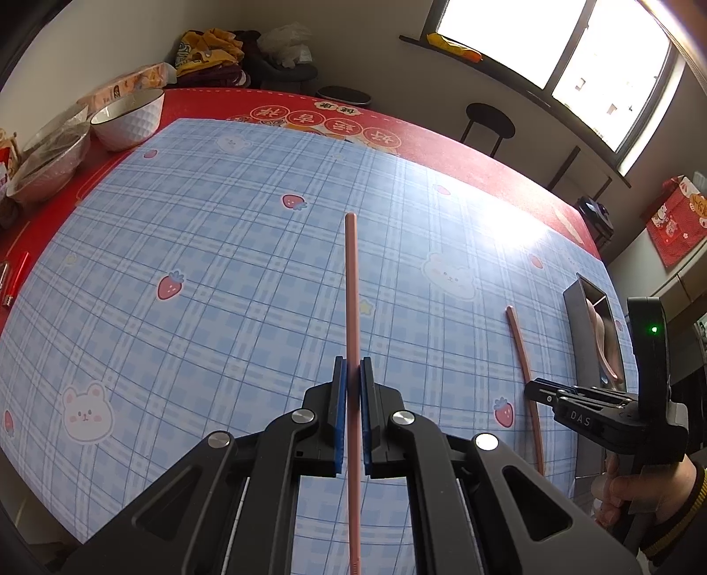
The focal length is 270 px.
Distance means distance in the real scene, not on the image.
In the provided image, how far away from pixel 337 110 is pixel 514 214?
403mm

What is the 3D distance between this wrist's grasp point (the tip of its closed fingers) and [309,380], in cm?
7.3

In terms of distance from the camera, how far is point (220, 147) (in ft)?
1.06

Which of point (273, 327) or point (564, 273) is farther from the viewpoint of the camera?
point (564, 273)

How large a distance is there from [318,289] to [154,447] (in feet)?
0.62

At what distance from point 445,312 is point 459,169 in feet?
1.08

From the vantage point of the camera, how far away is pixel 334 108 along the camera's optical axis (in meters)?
0.48

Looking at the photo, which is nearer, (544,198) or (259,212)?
(259,212)

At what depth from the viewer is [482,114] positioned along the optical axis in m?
0.92

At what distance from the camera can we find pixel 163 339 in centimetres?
17.7

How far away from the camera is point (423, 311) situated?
0.25 meters

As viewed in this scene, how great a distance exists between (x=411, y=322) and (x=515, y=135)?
4.422 ft

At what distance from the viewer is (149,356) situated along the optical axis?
0.545 feet

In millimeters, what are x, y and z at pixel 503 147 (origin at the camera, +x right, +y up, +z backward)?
(767, 744, -1073)

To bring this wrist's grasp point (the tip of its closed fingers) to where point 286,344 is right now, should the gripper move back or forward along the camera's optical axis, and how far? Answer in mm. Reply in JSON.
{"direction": "forward", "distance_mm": 71}

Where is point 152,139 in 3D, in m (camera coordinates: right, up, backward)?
(-0.344, 0.268, -0.317)

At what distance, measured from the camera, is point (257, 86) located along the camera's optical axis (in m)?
0.80

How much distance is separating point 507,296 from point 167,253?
14.57 inches

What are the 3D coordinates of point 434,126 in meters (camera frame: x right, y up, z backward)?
(0.397, 0.800, -1.080)

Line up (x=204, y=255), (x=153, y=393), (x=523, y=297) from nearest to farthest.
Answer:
1. (x=153, y=393)
2. (x=204, y=255)
3. (x=523, y=297)

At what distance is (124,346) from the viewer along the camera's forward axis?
0.533 ft

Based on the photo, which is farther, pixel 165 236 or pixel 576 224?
pixel 576 224

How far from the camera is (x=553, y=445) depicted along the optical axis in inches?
7.61

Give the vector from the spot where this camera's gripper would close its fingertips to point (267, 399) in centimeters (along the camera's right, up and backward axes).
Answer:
(-5.9, -3.9, -4.6)

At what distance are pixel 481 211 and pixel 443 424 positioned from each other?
32.0cm

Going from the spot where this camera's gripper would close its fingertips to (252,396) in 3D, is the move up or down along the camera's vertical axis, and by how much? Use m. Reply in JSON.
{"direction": "down", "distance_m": 0.037}

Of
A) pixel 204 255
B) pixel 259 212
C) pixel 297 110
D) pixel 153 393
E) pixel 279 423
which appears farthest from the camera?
pixel 297 110
